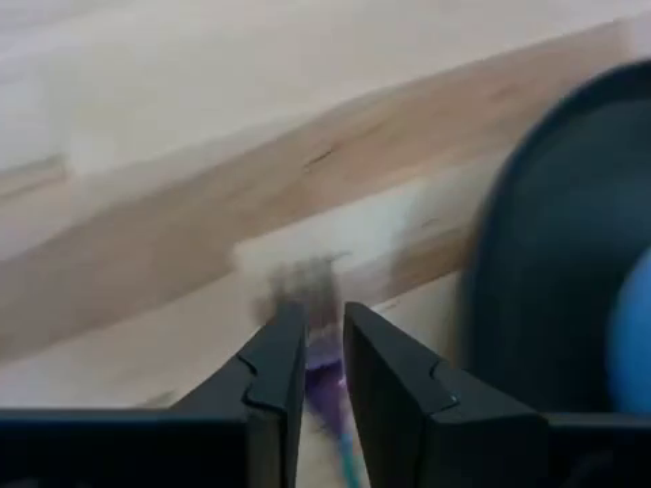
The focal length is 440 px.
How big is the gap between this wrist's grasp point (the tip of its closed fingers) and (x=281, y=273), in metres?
0.08

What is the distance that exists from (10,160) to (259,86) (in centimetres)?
10.3

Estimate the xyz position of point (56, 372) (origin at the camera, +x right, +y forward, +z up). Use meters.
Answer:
(-0.101, 0.156, -0.048)

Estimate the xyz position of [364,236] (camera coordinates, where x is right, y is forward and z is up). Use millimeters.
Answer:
(16, 195, 3)

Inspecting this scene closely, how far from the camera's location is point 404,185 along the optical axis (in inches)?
7.98

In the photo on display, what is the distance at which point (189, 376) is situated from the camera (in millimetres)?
169

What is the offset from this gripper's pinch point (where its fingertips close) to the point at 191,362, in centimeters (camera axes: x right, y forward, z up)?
(-5.4, 6.0, -2.7)

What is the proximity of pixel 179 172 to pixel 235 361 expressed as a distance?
0.401 feet

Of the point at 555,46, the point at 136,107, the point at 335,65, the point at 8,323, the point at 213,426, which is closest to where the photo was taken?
the point at 213,426

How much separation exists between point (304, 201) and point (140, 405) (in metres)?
0.10

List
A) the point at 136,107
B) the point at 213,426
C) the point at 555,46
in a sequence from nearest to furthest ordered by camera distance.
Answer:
the point at 213,426 → the point at 136,107 → the point at 555,46

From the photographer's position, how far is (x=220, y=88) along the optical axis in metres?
0.18

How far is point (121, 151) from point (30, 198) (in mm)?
38

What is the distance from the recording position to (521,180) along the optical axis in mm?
210

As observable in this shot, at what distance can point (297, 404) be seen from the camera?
81 mm

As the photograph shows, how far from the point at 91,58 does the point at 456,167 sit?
0.17 metres

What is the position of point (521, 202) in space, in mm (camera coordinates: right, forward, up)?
(90, 211, 19)

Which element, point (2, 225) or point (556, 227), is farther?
point (556, 227)

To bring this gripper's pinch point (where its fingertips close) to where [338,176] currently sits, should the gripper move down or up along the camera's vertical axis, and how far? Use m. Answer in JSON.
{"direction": "up", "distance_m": 0.049}

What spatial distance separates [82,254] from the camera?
162 millimetres

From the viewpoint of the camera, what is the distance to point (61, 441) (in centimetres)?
3.3

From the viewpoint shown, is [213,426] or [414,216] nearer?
[213,426]

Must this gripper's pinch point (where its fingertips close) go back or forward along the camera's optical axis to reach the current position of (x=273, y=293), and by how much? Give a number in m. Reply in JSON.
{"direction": "forward", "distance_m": 0.072}

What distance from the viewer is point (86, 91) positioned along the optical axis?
168mm

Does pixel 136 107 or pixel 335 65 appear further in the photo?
pixel 335 65

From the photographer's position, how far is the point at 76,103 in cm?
16.7

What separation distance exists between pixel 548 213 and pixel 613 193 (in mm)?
36
